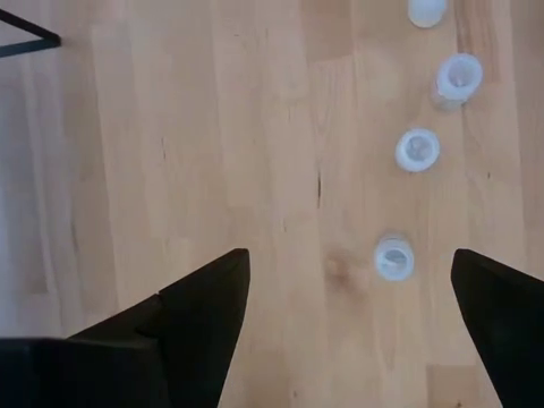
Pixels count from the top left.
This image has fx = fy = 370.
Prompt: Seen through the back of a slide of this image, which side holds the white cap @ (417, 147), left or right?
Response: left

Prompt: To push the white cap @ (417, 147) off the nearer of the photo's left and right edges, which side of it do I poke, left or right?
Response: left

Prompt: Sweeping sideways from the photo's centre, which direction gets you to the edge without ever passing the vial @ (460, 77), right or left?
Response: left

